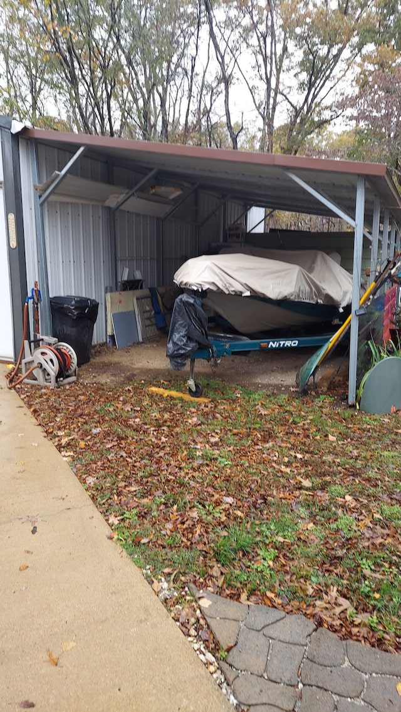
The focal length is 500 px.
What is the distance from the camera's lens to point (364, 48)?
17422mm

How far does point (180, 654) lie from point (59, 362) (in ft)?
16.9

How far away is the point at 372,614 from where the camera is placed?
9.14 feet

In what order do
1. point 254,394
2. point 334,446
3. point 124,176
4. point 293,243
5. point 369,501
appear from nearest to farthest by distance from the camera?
1. point 369,501
2. point 334,446
3. point 254,394
4. point 124,176
5. point 293,243

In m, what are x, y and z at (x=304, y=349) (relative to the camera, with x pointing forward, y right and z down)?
(10.48, 2.19, -0.13)

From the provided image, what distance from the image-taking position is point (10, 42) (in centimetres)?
1819

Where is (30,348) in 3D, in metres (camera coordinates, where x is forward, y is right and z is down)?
(7.80, -2.67, -0.12)

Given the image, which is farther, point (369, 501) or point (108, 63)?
point (108, 63)

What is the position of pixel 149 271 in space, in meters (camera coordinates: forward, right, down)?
(12.24, -1.26, -2.08)

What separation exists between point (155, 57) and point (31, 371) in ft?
51.0

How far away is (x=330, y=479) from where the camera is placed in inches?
176

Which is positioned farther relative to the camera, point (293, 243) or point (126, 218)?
point (293, 243)

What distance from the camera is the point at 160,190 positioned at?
10922 mm

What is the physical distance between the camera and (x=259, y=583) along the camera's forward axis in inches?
120

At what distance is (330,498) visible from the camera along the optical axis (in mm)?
4102

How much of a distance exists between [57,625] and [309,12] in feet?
67.4

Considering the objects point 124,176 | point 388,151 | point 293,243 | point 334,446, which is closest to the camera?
point 334,446

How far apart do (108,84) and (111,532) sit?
19106 millimetres

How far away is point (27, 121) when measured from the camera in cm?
2072

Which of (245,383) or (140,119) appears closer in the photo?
(245,383)

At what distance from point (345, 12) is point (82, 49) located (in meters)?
9.15

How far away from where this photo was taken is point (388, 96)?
17.0m

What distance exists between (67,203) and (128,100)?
1283 cm
